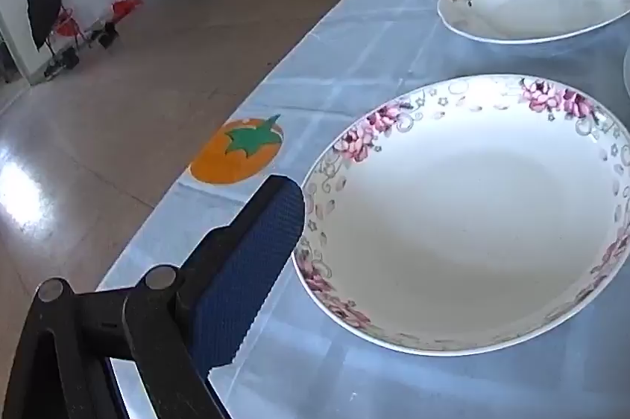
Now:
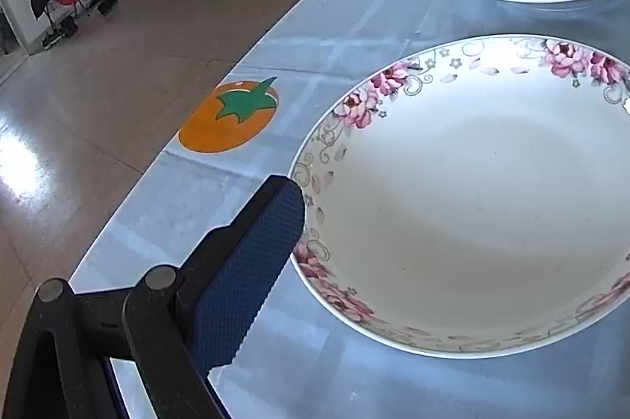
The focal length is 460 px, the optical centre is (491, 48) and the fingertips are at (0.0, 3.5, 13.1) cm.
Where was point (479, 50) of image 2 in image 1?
[463, 89]
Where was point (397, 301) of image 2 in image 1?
[391, 311]
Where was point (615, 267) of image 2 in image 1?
[580, 279]
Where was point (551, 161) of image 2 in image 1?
[528, 187]
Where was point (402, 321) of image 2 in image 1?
[395, 329]
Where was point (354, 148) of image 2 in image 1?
[353, 179]
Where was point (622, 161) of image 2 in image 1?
[590, 186]
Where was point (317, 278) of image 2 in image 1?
[321, 291]
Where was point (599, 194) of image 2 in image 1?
[569, 215]
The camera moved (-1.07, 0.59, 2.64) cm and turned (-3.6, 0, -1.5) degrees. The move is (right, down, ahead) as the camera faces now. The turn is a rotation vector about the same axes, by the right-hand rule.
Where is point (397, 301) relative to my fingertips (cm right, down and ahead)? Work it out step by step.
Match in image 1: (391, 311)
Lens distortion: too large to triangulate
Estimated depth ≈ 15.8 cm
Right of the camera ≈ -3.7 cm
Down from the camera ≈ 9.9 cm
From the fingertips = (right, down, depth) - fingertips = (-3.7, 9.9, 15.8) - (0.0, 3.5, 13.1) = (-3.7, 6.4, 2.7) cm
Between the fingers? no
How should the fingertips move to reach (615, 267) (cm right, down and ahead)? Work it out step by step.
Match in image 1: (580, 279)
Lens distortion: too large to triangulate
Estimated depth ≈ 15.2 cm
Right of the camera ≈ 4.6 cm
Down from the camera ≈ 8.1 cm
From the fingertips = (right, down, depth) - fingertips = (4.6, 8.1, 15.2) - (0.0, 3.5, 13.1) = (4.6, 4.6, 2.1) cm
Between the fingers? no
